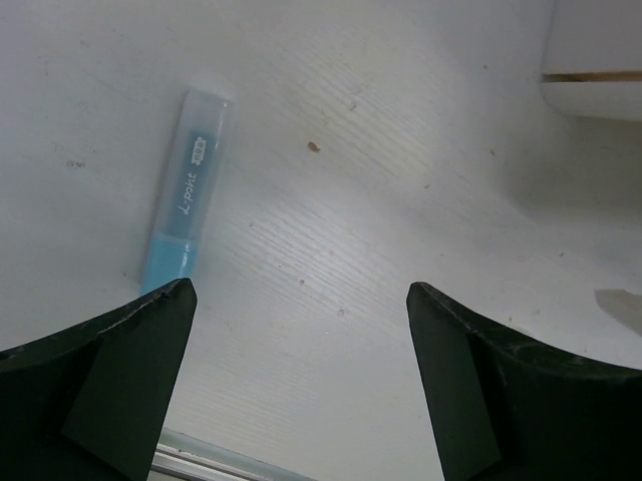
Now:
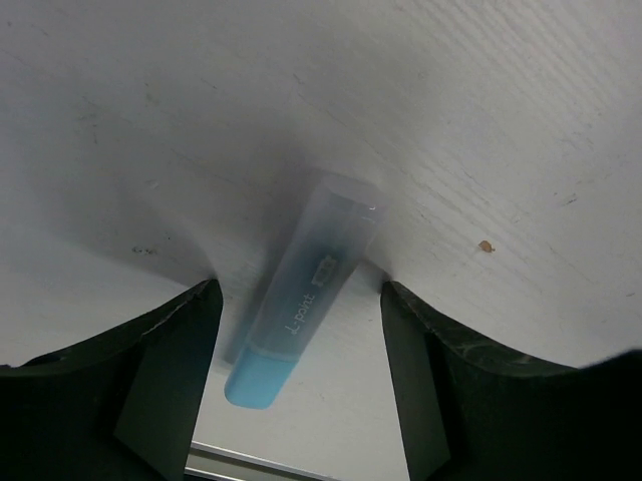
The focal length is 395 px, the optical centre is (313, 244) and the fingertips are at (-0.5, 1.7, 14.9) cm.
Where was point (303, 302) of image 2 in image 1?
[188, 180]
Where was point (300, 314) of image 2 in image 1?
[188, 193]
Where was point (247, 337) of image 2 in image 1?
[153, 232]
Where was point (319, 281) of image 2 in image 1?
[197, 160]
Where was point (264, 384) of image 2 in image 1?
[168, 268]
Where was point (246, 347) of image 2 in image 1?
[153, 241]
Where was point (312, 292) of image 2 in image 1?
[193, 171]
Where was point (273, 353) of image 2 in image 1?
[172, 237]
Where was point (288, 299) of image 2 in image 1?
[177, 182]
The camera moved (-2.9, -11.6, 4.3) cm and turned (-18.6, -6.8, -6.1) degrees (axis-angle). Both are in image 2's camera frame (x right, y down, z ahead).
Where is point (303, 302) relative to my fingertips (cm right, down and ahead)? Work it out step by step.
Match in image 1: (188, 180)
Lens distortion: small
With the camera's turn undone = (188, 180) rotated by (18.6, 6.8, 6.1) degrees = (242, 28)
Parallax in y = 28 - 302 = -274 px
Pixels from centre = 28 - 244 = -216 px
Depth = (focal length * move down - pixels from centre * move ahead) / parallax = (395 * (-11.6) - (-216) * 4.3) / (-274) = (-4582 - (-928.8)) / (-274) = -3653.2 / (-274) = 13.3 cm
Right of the camera = (x - centre x) * depth / focal length = (303 - 313) * 13.3 / 395 = -0.3 cm
Down from the camera = (y - centre y) * depth / focal length = (302 - 244) * 13.3 / 395 = 2.0 cm
Offset = (right, down, depth) - fingertips = (-0.3, 2.0, 13.3) - (-0.5, 1.7, 14.9) = (0.2, 0.3, -1.6) cm
Is that point where the fingertips would close? maybe
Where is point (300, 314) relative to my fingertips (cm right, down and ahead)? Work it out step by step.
Match in image 1: (188, 193)
Lens distortion: small
With the camera's turn undone = (188, 193) rotated by (18.6, 6.8, 6.1) degrees = (242, 44)
Parallax in y = 44 - 314 = -270 px
Pixels from centre = 44 - 244 = -200 px
Depth = (focal length * move down - pixels from centre * move ahead) / parallax = (395 * (-11.6) - (-200) * 4.3) / (-270) = (-4582 - (-860)) / (-270) = -3722 / (-270) = 13.8 cm
Right of the camera = (x - centre x) * depth / focal length = (300 - 313) * 13.8 / 395 = -0.5 cm
Down from the camera = (y - centre y) * depth / focal length = (314 - 244) * 13.8 / 395 = 2.4 cm
Offset = (right, down, depth) - fingertips = (-0.5, 2.4, 13.8) - (-0.5, 1.7, 14.9) = (0.0, 0.7, -1.1) cm
Is that point where the fingertips would close? yes
